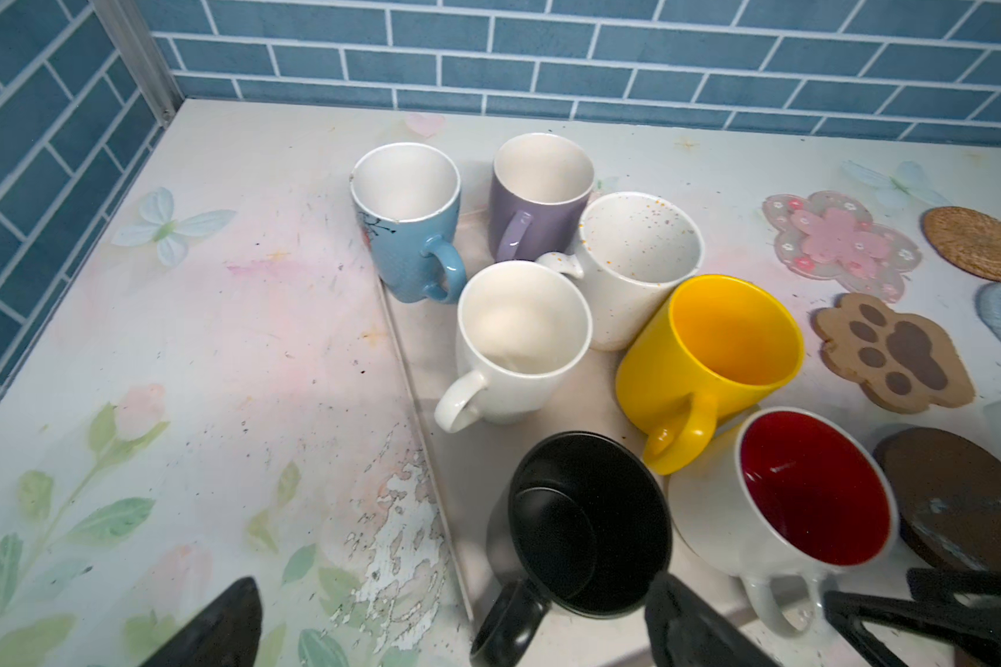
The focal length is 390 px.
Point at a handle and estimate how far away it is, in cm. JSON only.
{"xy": [452, 406], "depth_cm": 23.1}
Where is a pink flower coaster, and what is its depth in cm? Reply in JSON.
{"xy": [830, 243], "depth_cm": 42.9}
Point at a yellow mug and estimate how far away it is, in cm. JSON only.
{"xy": [717, 350], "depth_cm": 30.1}
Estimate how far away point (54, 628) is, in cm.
24.8
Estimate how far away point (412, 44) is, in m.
0.496
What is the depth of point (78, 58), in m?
0.442
